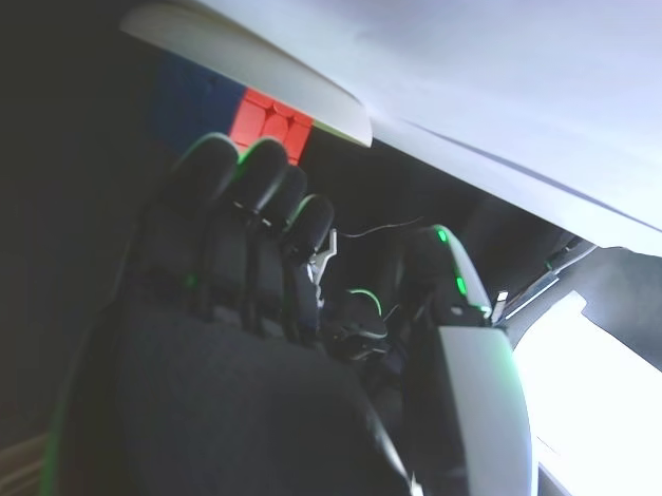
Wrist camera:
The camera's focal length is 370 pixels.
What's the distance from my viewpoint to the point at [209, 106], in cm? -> 25.4 centimetres
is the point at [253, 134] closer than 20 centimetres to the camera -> No
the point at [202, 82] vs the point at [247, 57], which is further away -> The point at [202, 82]
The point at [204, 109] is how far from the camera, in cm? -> 25.6 centimetres
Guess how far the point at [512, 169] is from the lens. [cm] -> 22.7 centimetres
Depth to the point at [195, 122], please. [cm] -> 26.1 centimetres
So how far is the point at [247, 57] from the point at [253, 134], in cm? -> 7.5 centimetres
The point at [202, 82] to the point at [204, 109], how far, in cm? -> 1.8 centimetres
